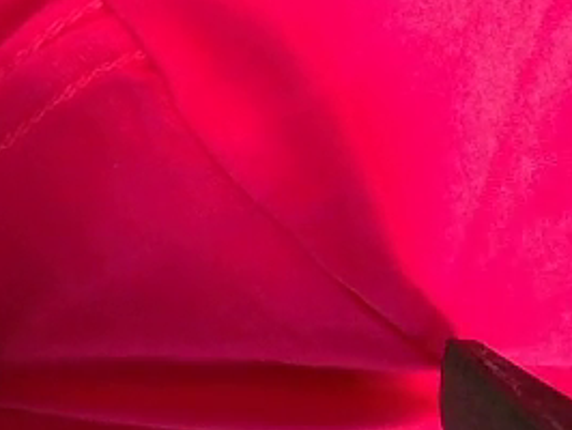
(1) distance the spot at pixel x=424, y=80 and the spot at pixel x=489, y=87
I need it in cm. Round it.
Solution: 1 cm
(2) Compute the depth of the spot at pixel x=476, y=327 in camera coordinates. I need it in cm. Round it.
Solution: 15 cm
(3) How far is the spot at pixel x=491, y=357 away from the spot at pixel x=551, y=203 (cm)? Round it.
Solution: 3 cm
